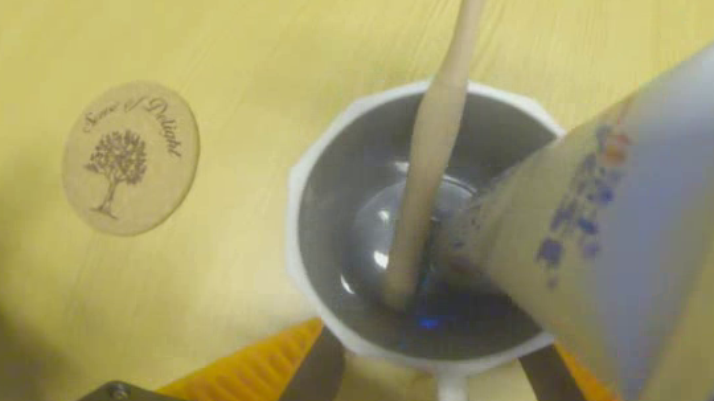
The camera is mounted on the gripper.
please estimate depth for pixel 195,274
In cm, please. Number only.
20.2
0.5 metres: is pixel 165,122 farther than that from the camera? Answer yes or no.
no
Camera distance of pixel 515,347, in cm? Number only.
9.1
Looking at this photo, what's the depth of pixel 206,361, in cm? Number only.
19.3
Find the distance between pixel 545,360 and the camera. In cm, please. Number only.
11.9
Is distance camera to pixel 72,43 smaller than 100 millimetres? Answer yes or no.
no
